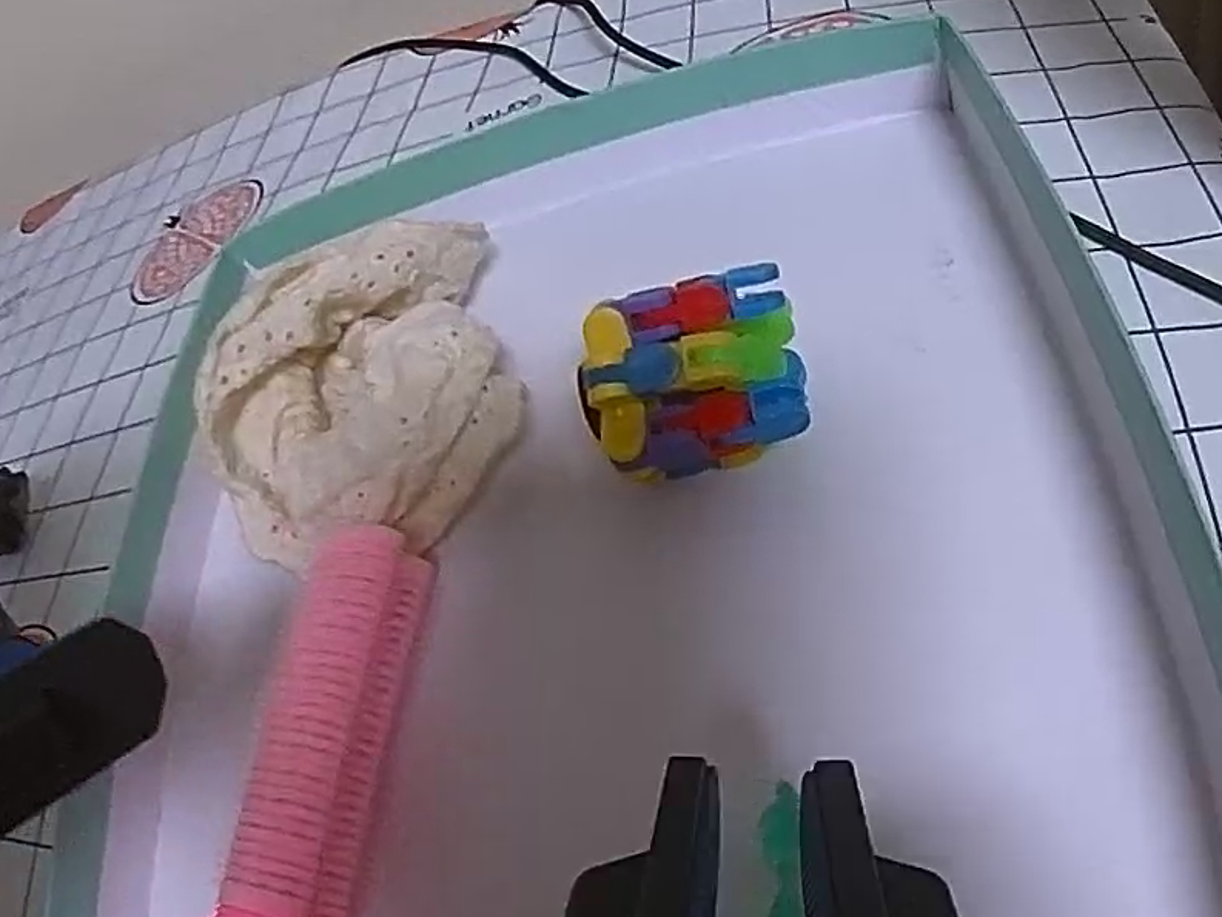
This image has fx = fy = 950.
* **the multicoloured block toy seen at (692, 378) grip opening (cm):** 4
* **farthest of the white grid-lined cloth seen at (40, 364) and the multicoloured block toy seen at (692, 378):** white grid-lined cloth
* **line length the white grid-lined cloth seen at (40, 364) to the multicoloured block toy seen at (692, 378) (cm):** 35
